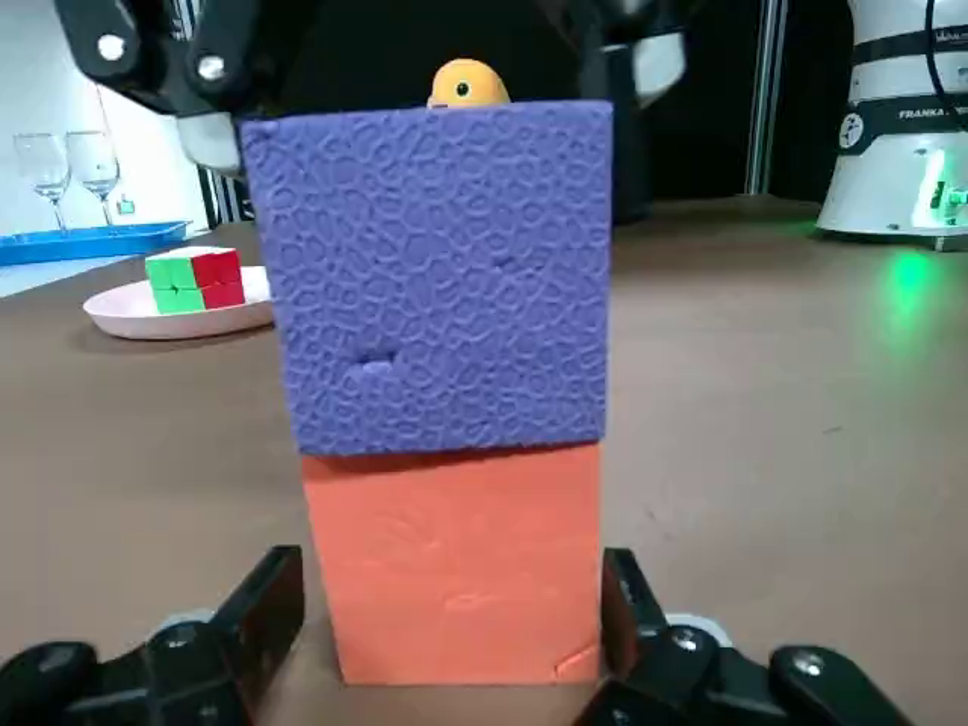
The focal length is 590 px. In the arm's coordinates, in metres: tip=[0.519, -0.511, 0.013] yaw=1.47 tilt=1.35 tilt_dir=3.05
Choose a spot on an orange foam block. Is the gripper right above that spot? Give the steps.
Orange foam block: pixel (452, 561)
Where the gripper would land: (460, 606)
Gap right in the image ≈ 0.003 m
Gap up in the image ≈ -0.023 m (as if seen from straight overhead; perspective puts the point's pixel above the landing spot)
Image right, in the arm's axes = (cos(yaw), sin(yaw)) = (cos(1.47), sin(1.47)) = (0.101, 0.995)
Image up, in the arm's axes = (-sin(yaw), cos(yaw)) = (-0.995, 0.101)
Move = gap right · image right + gap up · image up = 0.003 · (0.101, 0.995) + (-0.023) · (-0.995, 0.101) = (0.023, 0.001) m
Goal = tip + move = (0.519, -0.511) + (0.023, 0.001) = (0.542, -0.510) m
Length of the move = √(0.023² + 0.001²) = 0.023 m
Lined up (within 0.02 m)? 0.023 ≥ 0.02, so no
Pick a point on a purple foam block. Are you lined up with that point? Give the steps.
Purple foam block: pixel (440, 273)
Where the gripper would land: (460, 606)
Gap right in the image ≈ 0.006 m (as if seen from straight overhead; perspective puts the point's pixel left of the landing spot)
Gap up in the image ≈ -0.022 m (as if seen from straight overhead; perspective puts the point's pixel above the landing spot)
Image right, in the arm's axes = (cos(yaw), sin(yaw)) = (cos(1.47), sin(1.47)) = (0.101, 0.995)
Image up, in the arm's axes = (-sin(yaw), cos(yaw)) = (-0.995, 0.101)
Move = gap right · image right + gap up · image up = 0.006 · (0.101, 0.995) + (-0.022) · (-0.995, 0.101) = (0.022, 0.004) m
Goal = tip + move = (0.519, -0.511) + (0.022, 0.004) = (0.541, -0.507) m
Length of the move = √(0.022² + 0.004²) = 0.022 m
Lined up (within 0.02 m)? 0.022 ≥ 0.02, so no
